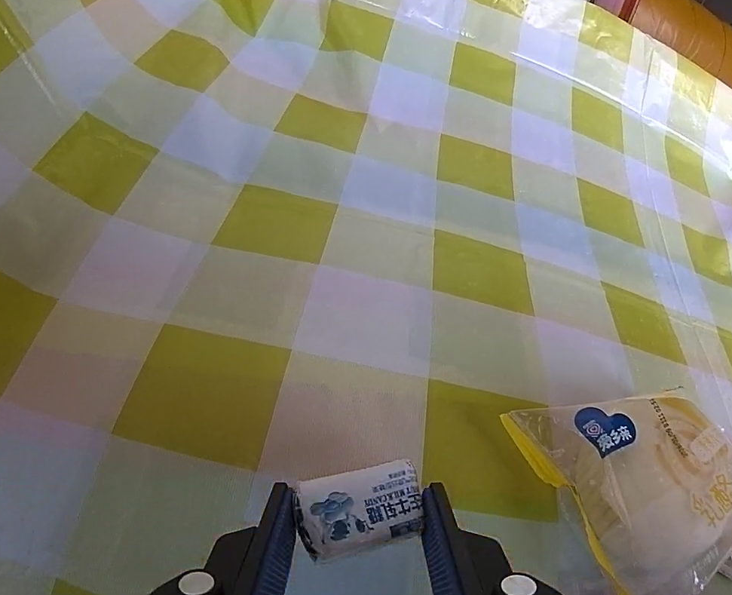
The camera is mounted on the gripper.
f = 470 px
Depth-wise, pixel <137, 105> exceeds pixel <201, 523> by 11.6 cm.
The vector from pixel <158, 454> to pixel <280, 559> has a length of 7.7 cm.
Pixel <416, 49> is at a depth of 34.9 cm.
The image puts pixel <158, 454> at a depth of 14.1 cm.
In this image, the depth of pixel <150, 466> is roughly 13.7 cm.
Along the camera's viewing axis, pixel <174, 249> is 21.2 cm out.
In the real scene, pixel <416, 49> and pixel <137, 105> are separated by 22.4 cm, point to point.
In this image, the depth of pixel <280, 559> is roughly 8.4 cm.
